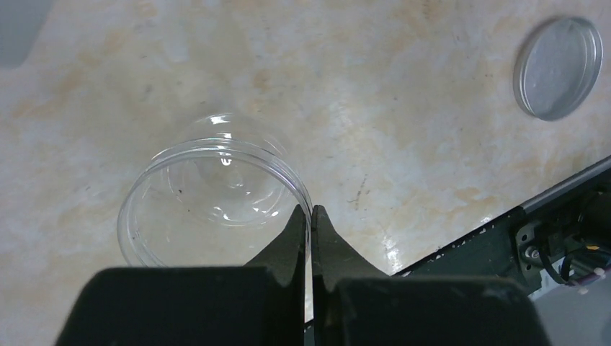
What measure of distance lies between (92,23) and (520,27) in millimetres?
312

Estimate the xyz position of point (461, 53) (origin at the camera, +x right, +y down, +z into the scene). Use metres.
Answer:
(0.121, -0.096, 0.247)

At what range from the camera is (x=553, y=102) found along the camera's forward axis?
0.283 m

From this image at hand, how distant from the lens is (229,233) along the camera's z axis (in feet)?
0.784

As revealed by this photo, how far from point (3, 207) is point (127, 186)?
7.1 cm

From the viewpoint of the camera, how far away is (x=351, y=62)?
22.6 cm

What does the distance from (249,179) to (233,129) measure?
0.037m

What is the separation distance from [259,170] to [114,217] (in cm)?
10.3

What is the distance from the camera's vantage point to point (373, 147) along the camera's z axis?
0.251 metres

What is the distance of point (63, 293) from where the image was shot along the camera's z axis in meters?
0.218

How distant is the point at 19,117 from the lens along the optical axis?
0.181 meters

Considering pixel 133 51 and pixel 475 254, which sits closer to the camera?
pixel 133 51

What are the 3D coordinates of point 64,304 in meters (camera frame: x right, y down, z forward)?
(-0.176, 0.094, 0.220)

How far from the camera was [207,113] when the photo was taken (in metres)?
0.209

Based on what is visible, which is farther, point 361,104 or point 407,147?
point 407,147

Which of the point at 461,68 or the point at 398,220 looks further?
the point at 398,220

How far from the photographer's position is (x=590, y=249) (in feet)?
1.155

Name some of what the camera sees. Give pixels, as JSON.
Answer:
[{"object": "clear cup", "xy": [209, 202]}]
